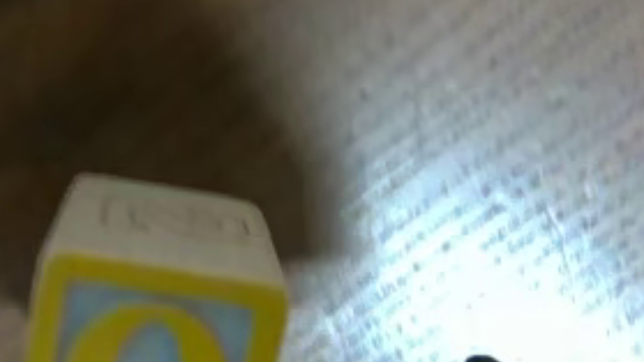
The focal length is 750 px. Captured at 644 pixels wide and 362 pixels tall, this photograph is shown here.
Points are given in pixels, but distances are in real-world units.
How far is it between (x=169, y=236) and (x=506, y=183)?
0.056m

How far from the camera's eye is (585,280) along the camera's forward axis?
5.17 inches

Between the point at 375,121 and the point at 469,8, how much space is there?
0.022 meters

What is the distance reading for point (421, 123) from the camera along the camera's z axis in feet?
0.388

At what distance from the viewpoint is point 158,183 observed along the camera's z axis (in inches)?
4.45

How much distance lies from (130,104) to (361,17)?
37mm

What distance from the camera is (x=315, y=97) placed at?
4.48 inches

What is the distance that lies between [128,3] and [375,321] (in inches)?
2.53

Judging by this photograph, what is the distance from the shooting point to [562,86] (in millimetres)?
121

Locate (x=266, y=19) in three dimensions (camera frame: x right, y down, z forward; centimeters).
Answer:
(-0.8, -2.4, 10.9)

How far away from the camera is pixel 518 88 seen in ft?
0.392

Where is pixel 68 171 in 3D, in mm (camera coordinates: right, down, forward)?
(-39, -1, 110)

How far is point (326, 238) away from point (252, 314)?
34 mm

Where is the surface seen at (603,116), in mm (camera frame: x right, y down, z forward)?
(43, -10, 124)

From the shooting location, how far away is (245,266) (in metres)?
0.091

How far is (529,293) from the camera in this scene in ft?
0.428

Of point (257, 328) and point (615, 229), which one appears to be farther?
point (615, 229)

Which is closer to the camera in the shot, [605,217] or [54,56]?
[54,56]

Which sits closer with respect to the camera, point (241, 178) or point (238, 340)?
point (238, 340)

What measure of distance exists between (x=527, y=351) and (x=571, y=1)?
0.189 feet

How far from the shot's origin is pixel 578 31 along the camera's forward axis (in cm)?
11.9
